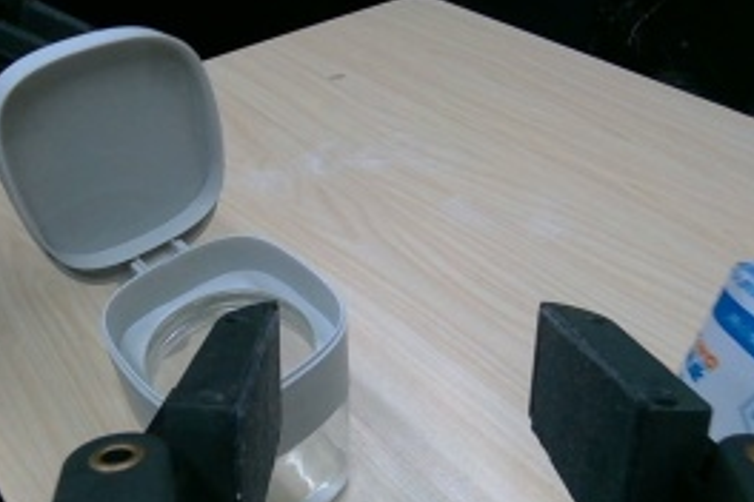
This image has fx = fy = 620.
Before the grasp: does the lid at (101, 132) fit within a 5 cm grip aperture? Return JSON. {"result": false}
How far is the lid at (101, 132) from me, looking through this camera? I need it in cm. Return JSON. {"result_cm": 20.7}
